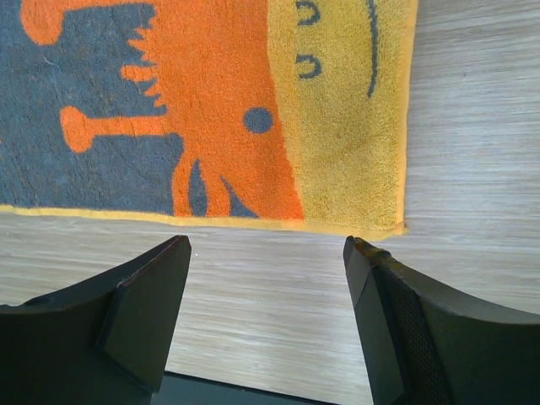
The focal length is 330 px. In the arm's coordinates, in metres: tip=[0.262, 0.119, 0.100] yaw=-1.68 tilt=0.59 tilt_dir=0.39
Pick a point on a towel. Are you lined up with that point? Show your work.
Towel: pixel (220, 113)
Where the gripper would land: (306, 186)
Gap right in the image: about -0.060 m
Gap up in the image: about 0.046 m
Image right, in the arm's axes = (cos(yaw), sin(yaw)) = (cos(-1.68), sin(-1.68)) = (-0.109, -0.994)
Image up, in the arm's axes = (-sin(yaw), cos(yaw)) = (0.994, -0.109)
Move = gap right * image right + gap up * image up = -0.060 * (-0.109, -0.994) + 0.046 * (0.994, -0.109) = (0.052, 0.055) m
Goal = tip + move = (0.262, 0.119) + (0.052, 0.055) = (0.314, 0.174) m
Length of the move = sqrt(0.052^2 + 0.055^2) = 0.076 m
Lined up (within 0.02 m)? 0.076 >= 0.02, so no
